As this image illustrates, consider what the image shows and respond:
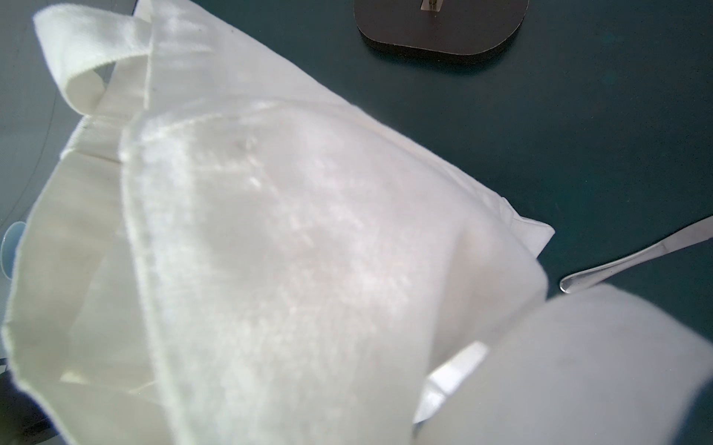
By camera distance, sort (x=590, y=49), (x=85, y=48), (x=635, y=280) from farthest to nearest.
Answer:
(x=590, y=49), (x=635, y=280), (x=85, y=48)

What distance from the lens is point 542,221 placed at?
0.275 m

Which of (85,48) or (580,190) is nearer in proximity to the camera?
(85,48)

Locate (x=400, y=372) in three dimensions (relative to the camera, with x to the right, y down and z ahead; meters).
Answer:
(0.011, 0.039, 0.069)

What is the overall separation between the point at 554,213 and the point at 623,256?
0.071 meters

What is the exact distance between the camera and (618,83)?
26.9 cm

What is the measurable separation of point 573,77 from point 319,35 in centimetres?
34.5

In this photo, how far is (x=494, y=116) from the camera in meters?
0.301

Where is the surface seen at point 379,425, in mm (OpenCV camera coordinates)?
(5, 47, 61)

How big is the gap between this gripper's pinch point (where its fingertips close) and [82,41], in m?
0.160

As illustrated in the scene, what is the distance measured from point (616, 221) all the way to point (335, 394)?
1.102 feet

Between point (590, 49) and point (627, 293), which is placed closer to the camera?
point (627, 293)

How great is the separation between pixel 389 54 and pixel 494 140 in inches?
7.14

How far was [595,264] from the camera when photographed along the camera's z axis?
0.847 feet

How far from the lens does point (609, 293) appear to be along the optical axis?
0.796ft

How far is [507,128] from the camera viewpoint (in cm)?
29.5

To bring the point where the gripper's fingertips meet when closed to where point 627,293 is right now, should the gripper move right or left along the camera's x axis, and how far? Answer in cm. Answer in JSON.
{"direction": "right", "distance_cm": 26.2}

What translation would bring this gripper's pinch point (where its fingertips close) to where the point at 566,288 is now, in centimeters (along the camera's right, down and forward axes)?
(21.4, 1.6, 16.8)

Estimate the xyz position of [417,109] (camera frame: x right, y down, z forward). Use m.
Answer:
(0.078, -0.136, 0.329)

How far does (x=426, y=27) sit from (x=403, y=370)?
376 millimetres

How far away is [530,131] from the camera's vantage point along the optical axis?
288mm

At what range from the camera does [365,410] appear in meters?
0.063

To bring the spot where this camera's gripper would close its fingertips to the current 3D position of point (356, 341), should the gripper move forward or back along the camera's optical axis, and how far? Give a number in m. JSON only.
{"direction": "back", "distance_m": 0.026}

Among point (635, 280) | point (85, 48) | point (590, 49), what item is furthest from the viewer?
point (590, 49)

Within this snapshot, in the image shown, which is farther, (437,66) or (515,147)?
(437,66)

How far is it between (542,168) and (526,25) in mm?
167

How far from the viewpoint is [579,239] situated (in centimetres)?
26.4
